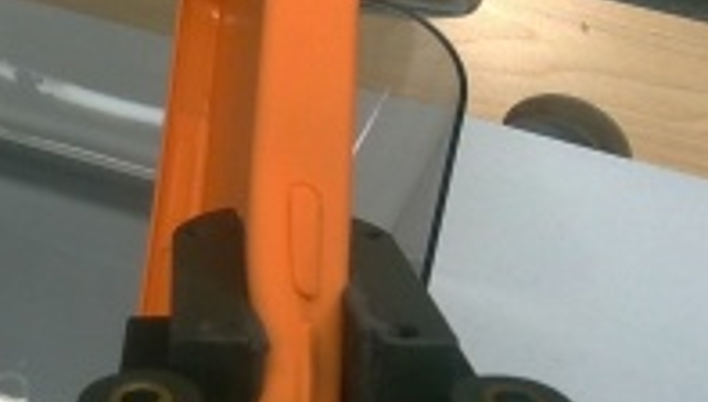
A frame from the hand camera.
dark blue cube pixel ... Not in view
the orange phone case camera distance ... 3.5 inches
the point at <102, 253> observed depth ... 9.4 inches
